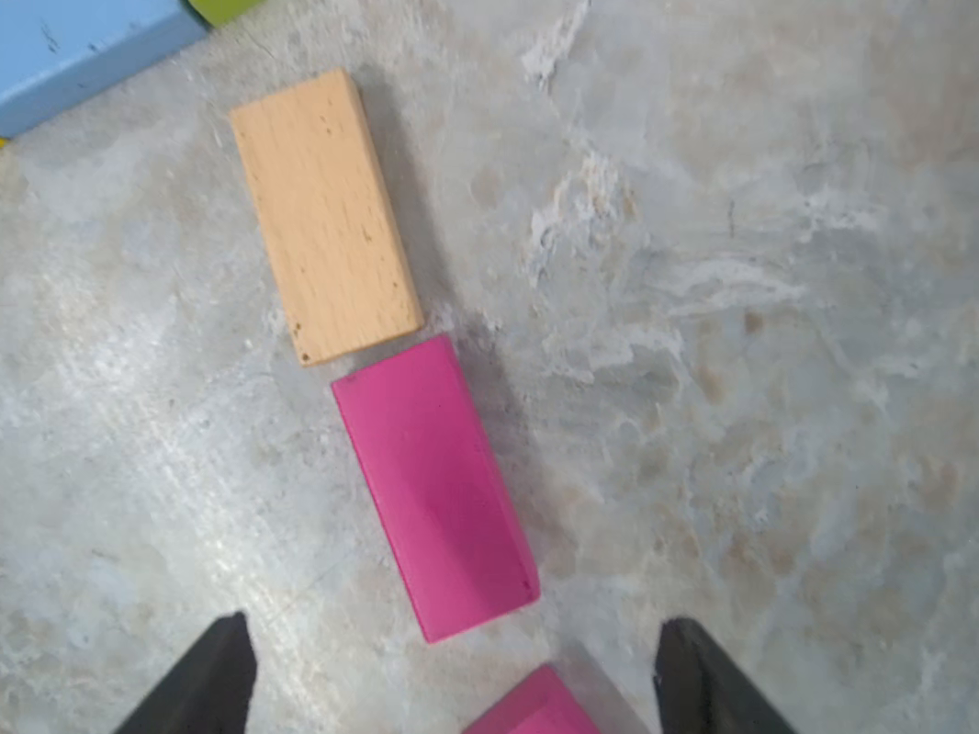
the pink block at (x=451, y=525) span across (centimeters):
2.9
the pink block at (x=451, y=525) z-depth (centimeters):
14.2
